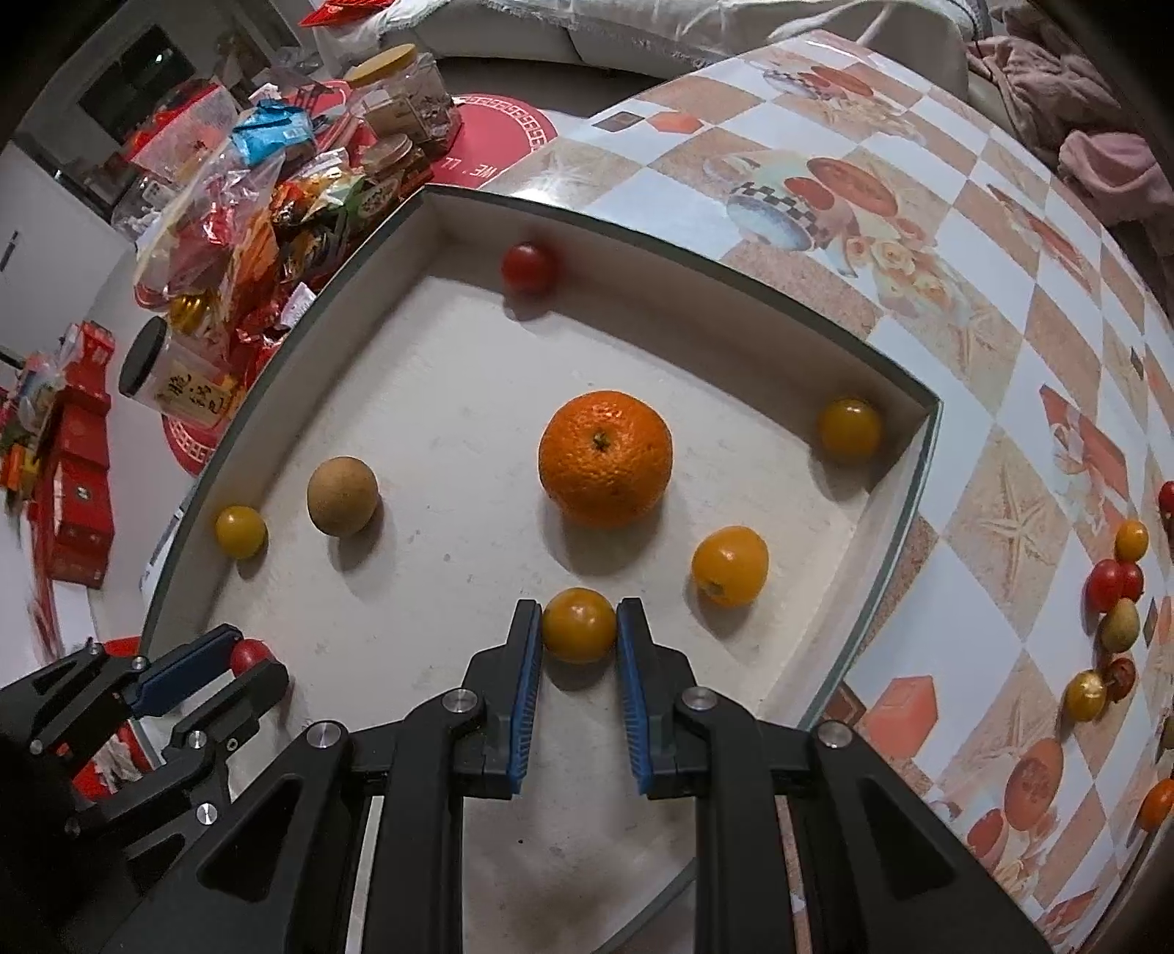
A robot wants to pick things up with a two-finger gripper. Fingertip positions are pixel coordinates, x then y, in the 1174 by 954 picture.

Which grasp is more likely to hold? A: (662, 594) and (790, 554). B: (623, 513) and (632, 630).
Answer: A

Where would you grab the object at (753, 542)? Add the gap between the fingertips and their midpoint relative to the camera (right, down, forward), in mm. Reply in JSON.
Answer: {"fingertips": [[725, 511], [728, 629]], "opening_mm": 34, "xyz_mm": [43, 20, 124]}

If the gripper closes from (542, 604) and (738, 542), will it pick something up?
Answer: No

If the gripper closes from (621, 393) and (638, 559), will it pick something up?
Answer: Yes

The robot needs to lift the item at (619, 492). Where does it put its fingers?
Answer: [[515, 499], [704, 449]]

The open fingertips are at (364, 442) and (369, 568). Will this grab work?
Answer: Yes

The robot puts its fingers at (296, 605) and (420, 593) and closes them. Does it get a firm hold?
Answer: No

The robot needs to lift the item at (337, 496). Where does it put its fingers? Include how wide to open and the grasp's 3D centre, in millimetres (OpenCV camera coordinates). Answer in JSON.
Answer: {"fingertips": [[335, 568], [384, 438]], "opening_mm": 49, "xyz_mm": [-76, 1, 145]}

